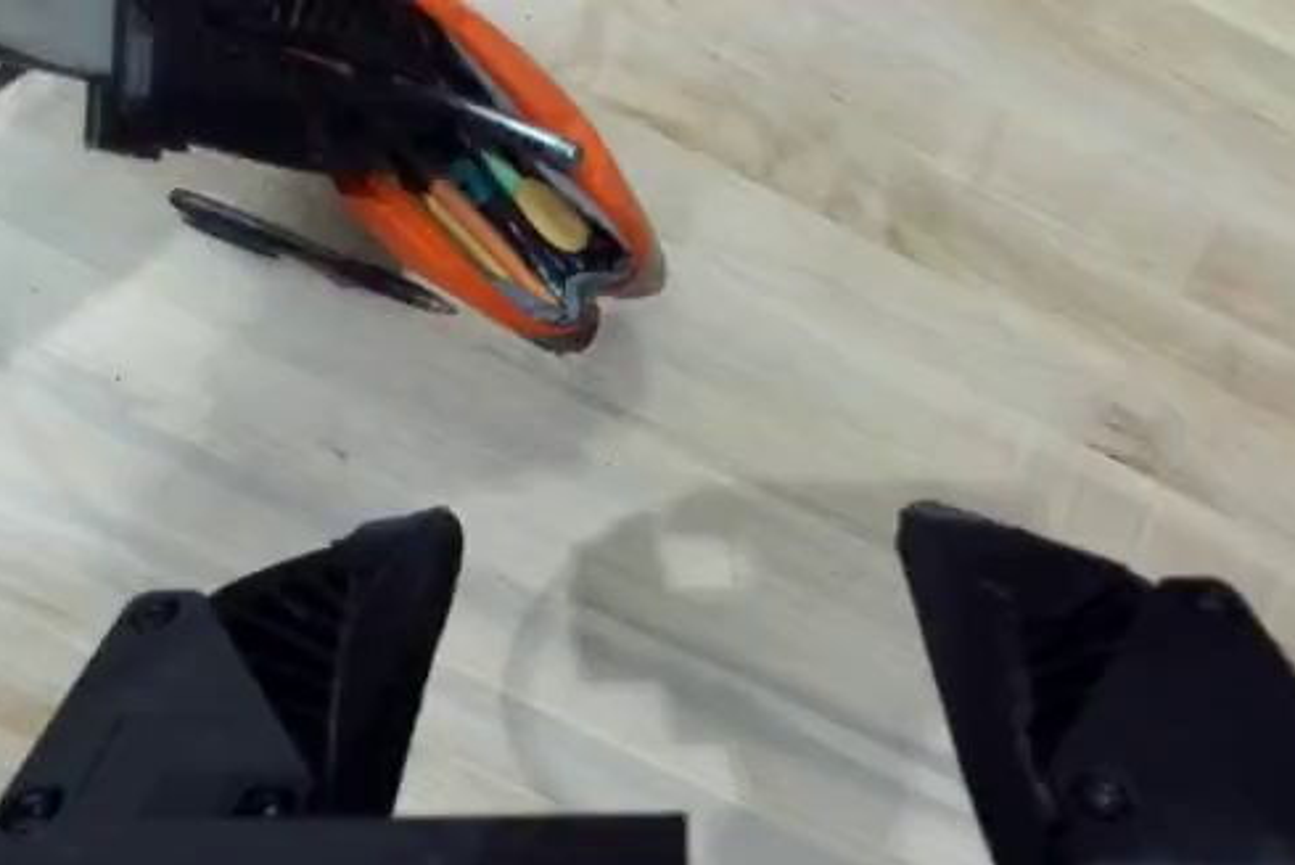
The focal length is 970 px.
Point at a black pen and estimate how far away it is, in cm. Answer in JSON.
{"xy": [212, 215], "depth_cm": 46.6}
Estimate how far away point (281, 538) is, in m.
0.473
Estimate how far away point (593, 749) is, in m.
0.476
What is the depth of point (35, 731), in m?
0.469
